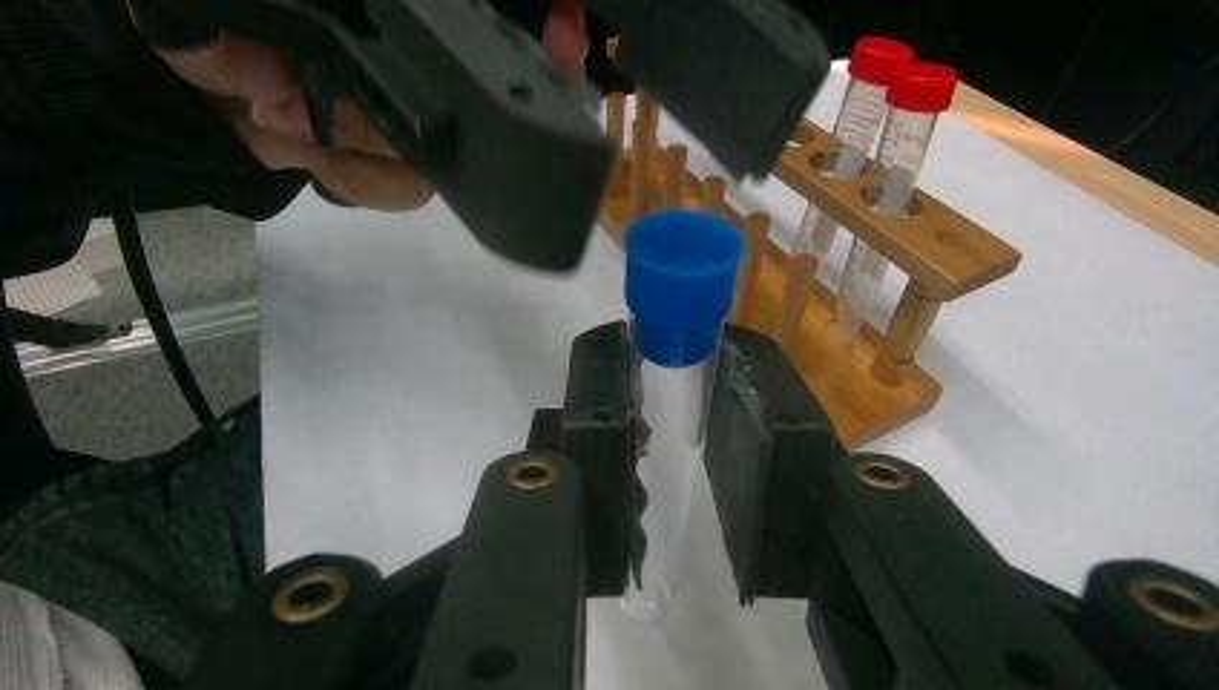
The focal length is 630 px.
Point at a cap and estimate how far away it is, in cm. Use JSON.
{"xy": [921, 90], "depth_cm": 20.7}
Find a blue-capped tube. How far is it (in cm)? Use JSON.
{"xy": [682, 242], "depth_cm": 7.2}
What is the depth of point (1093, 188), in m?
0.445
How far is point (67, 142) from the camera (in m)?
0.197
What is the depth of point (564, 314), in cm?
31.6
